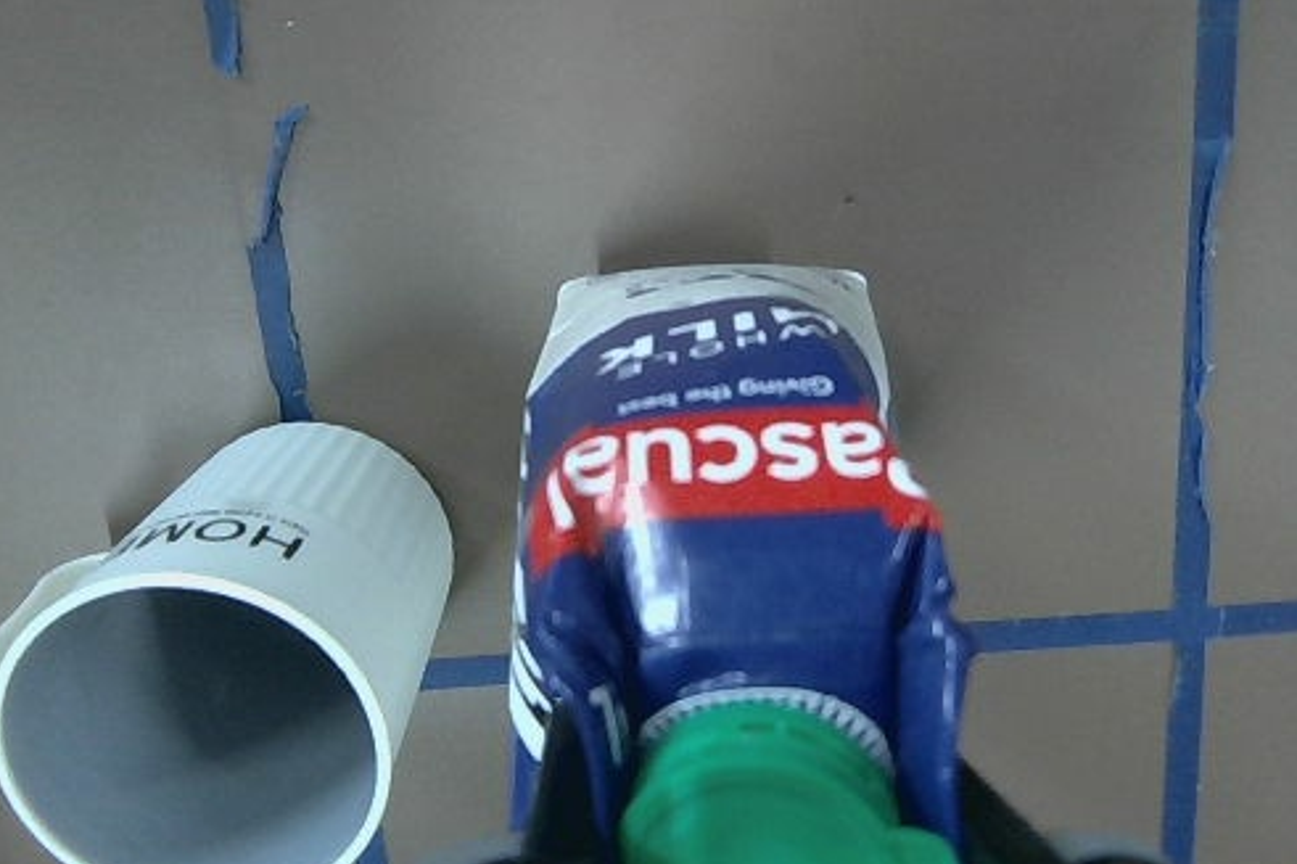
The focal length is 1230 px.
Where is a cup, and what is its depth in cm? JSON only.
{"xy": [186, 709], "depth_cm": 31.0}
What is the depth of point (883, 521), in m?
0.140
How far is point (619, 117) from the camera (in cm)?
31.0
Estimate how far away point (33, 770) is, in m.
0.259
